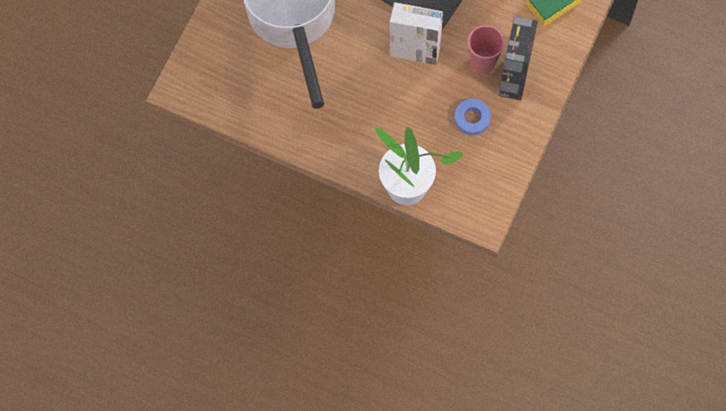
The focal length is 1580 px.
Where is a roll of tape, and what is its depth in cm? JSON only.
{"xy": [473, 107], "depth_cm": 288.0}
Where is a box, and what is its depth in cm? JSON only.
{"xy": [415, 33], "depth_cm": 281.2}
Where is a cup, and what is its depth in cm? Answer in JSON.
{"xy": [484, 48], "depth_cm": 291.7}
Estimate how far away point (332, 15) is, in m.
2.945
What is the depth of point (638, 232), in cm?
372.4
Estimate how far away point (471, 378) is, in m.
3.625
